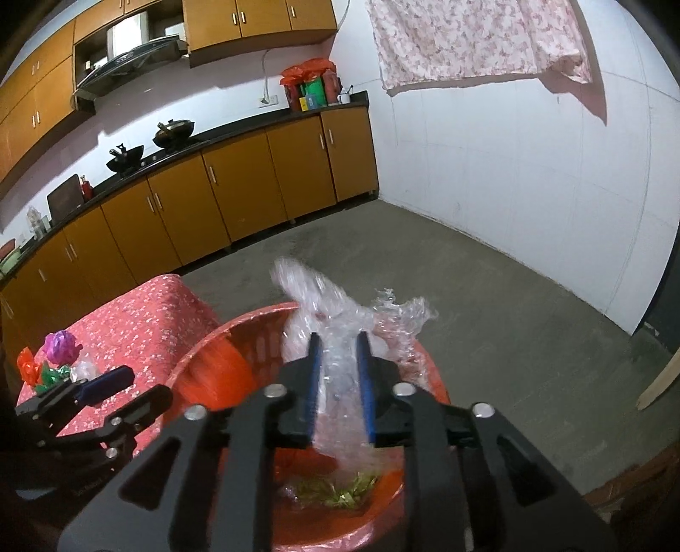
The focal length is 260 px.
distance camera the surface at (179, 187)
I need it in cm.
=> Its depth is about 129.3cm.
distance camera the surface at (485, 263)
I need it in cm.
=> Its depth is about 109.2cm.
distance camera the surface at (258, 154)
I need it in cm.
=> Its depth is about 143.3cm.
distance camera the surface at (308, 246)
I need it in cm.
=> Its depth is about 153.1cm.
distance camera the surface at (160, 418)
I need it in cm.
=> Its depth is about 18.1cm.
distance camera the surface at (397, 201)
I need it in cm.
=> Its depth is about 179.2cm.
